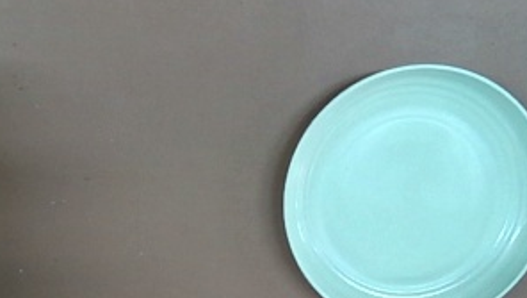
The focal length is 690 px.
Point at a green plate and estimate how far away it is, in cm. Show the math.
Position in the image: (421, 179)
Endpoints: (320, 294), (514, 100)
Size in pixels = √((514 - 320)² + (294 - 100)²) = 274 px
Physical size ≈ 19.8 cm
Distance from the camera = focal length · physical size / size in pixels = 690 · 19.8 / 274 = 49.9 cm
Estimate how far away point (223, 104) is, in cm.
51.3
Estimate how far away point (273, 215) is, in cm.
52.9
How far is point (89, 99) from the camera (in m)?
0.51
